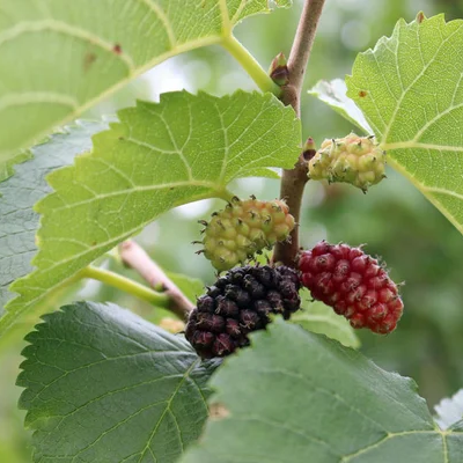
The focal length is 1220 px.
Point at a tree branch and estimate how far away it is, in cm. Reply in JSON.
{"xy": [155, 277], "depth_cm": 27.5}
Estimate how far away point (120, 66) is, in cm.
20.0
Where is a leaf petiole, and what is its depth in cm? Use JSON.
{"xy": [126, 285], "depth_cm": 26.5}
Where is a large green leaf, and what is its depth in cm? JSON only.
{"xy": [154, 175], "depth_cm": 21.4}
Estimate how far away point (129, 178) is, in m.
0.210
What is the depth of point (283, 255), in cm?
24.5
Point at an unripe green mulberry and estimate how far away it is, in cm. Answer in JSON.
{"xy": [244, 230], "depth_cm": 23.0}
